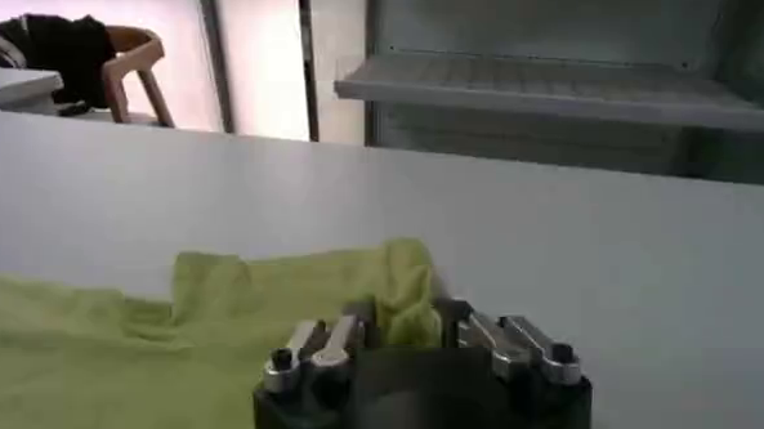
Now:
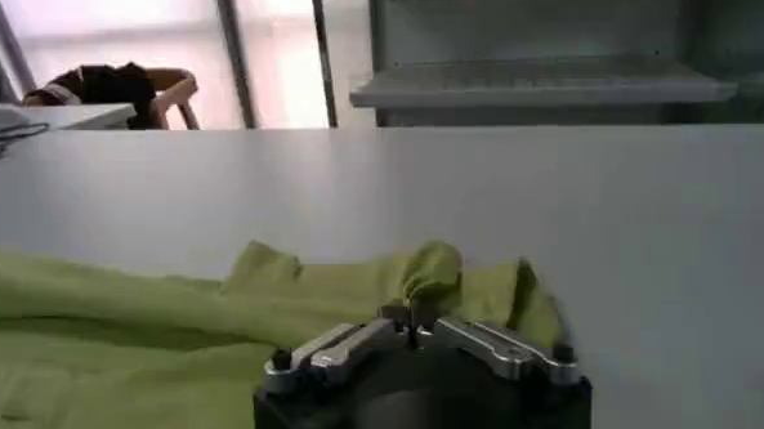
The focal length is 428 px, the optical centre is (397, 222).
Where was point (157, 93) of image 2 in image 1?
[117, 54]
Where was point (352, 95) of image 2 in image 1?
[338, 85]
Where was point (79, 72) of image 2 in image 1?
[23, 22]
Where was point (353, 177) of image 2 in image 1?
[315, 243]
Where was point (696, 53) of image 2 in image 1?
[728, 71]
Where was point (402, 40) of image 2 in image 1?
[400, 22]
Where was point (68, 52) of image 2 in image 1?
out of view
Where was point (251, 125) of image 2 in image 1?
[225, 100]
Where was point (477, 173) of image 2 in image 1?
[503, 255]
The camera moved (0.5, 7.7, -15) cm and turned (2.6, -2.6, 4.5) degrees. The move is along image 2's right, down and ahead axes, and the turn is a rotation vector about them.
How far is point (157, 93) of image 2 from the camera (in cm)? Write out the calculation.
Match in image 1: (117, 54)
Lens distortion: small
Without the rotation = (117, 54) rotated by (-2.6, 2.6, -4.5) degrees = (137, 101)
Parallax in x = 137 - 157 = -20 px
Pixels from centre = 137 - 397 = -260 px
Depth = (focal length * move right - pixels from centre * move ahead) / parallax = (428 * 0.5 - (-260) * (-15)) / (-20) = (214 - 3900) / (-20) = -3686 / (-20) = 184.3 cm
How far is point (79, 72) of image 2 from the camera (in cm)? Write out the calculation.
Match in image 1: (23, 22)
Lens distortion: small
Without the rotation = (23, 22) rotated by (-2.6, 2.6, -4.5) degrees = (49, 79)
Parallax in x = 49 - 79 = -30 px
Pixels from centre = 49 - 397 = -348 px
Depth = (focal length * move right - pixels from centre * move ahead) / parallax = (428 * 0.5 - (-348) * (-15)) / (-30) = (214 - 5220) / (-30) = -5006 / (-30) = 166.9 cm
